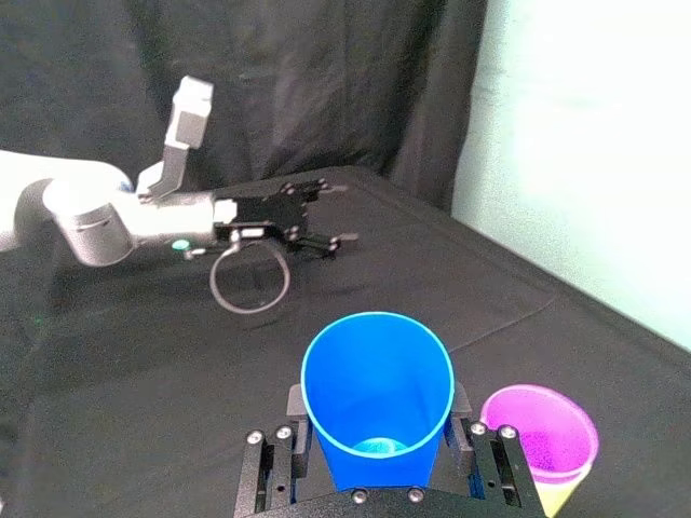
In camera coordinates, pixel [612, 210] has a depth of 73.6 cm.
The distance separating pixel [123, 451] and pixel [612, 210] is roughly 79.3 cm.
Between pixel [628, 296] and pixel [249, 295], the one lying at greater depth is pixel [628, 296].
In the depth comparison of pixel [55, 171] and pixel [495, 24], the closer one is pixel [55, 171].
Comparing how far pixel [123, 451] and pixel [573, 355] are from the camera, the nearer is pixel [123, 451].
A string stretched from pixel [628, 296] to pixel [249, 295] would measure 65.7 cm.
